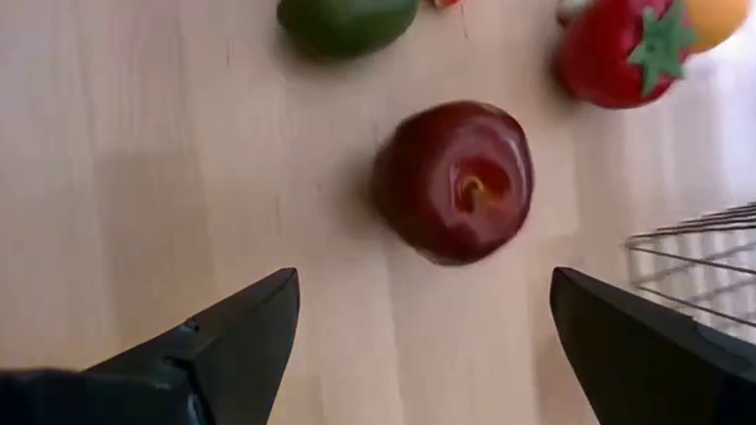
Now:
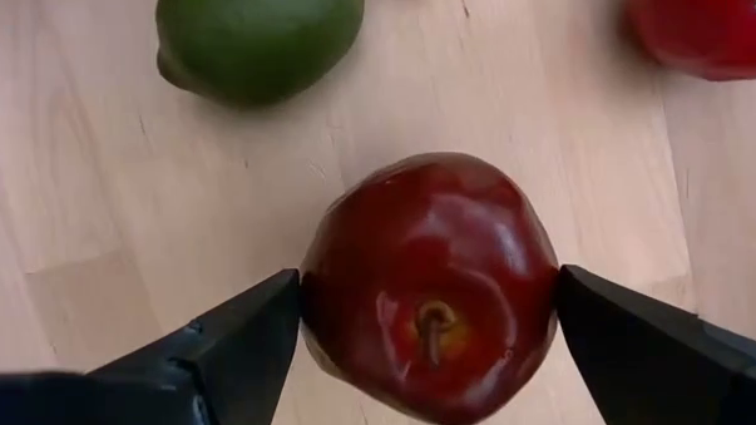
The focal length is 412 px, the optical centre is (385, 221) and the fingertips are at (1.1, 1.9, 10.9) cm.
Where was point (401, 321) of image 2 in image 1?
[457, 183]
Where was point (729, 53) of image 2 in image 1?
[611, 89]
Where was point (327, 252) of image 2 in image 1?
[399, 147]
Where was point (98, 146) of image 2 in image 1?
[188, 66]
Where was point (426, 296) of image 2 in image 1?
[468, 172]
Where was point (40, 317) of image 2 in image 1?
[98, 193]
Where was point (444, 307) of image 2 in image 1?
[477, 181]
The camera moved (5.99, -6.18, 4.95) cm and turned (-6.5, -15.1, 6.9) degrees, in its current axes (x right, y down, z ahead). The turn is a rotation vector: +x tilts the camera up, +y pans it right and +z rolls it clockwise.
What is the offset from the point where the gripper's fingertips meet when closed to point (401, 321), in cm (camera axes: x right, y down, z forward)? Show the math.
Same point in image 1: (457, 183)
Lens distortion: small
With the camera's turn undone = (457, 183) rotated by (6.5, 15.1, -6.9) degrees = (571, 113)
Shift in y = 113 - 321 = -208 px
Pixels from centre = 113 - 221 = -108 px
Depth = (focal length * move down - pixels from centre * move ahead) / shift = (412 * (-6.18) - (-108) * 4.95) / (-208) = (-2546.16 - (-534.6)) / (-208) = -2011.56 / (-208) = 9.7 cm
Right of the camera = (x - centre x) * depth / focal length = (401 - 385) * 9.7 / 412 = 0.4 cm
Down from the camera = (y - centre y) * depth / focal length = (321 - 221) * 9.7 / 412 = 2.4 cm
From the fingertips = (right, down, depth) - fingertips = (0.4, 2.4, 9.7) - (1.1, 1.9, 10.9) = (-0.7, 0.5, -1.2) cm
Is that point where the fingertips would close? yes
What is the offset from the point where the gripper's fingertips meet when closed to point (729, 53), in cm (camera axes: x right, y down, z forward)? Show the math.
Same point in image 1: (611, 89)
Lens distortion: small
With the camera's turn undone = (611, 89) rotated by (6.5, 15.1, -6.9) degrees = (772, -42)
Shift in y = -42 - 53 = -95 px
Pixels from centre = -42 - 221 = -263 px
Depth = (focal length * move down - pixels from centre * move ahead) / shift = (412 * (-6.18) - (-263) * 4.95) / (-95) = (-2546.16 - (-1301.85)) / (-95) = -1244.31 / (-95) = 13.1 cm
Right of the camera ~ 11.1 cm
Down from the camera ~ -5.5 cm
From the fingertips = (right, down, depth) - fingertips = (11.1, -5.5, 13.1) - (1.1, 1.9, 10.9) = (10.0, -7.4, 2.2) cm
Is that point where the fingertips would close? no
